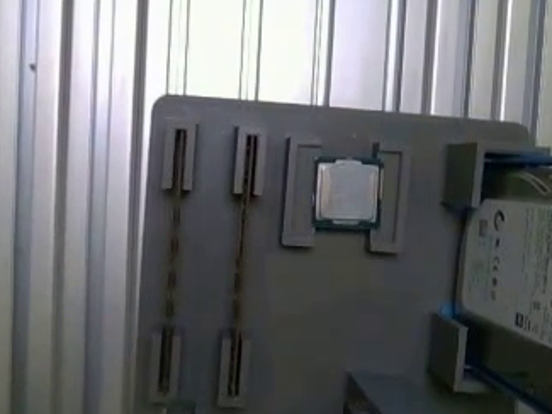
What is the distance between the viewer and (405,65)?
372 mm

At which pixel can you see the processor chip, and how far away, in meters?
[349, 194], 0.354 meters

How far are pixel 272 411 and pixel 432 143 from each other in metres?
0.17

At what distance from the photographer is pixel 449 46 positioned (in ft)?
1.23

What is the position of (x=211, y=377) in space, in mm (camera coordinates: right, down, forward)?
(-35, 92, 360)

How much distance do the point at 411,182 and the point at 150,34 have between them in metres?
0.16

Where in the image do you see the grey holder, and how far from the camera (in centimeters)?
(323, 309), 36.7 centimeters

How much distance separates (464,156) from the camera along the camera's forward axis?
347 millimetres

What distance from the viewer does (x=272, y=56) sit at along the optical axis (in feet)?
1.19

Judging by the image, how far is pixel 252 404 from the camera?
36.5 centimetres

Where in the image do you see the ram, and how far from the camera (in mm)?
(238, 262), 356 mm

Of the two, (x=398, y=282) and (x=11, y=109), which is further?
(x=398, y=282)

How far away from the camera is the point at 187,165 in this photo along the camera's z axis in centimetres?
34.4

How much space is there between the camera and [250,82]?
361 millimetres

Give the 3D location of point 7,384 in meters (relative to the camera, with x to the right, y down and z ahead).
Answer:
(-0.146, 0.097, 0.354)

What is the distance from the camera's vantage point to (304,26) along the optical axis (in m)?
0.36

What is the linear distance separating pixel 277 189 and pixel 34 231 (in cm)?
13.2

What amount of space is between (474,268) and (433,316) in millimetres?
38

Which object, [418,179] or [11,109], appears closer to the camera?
[11,109]
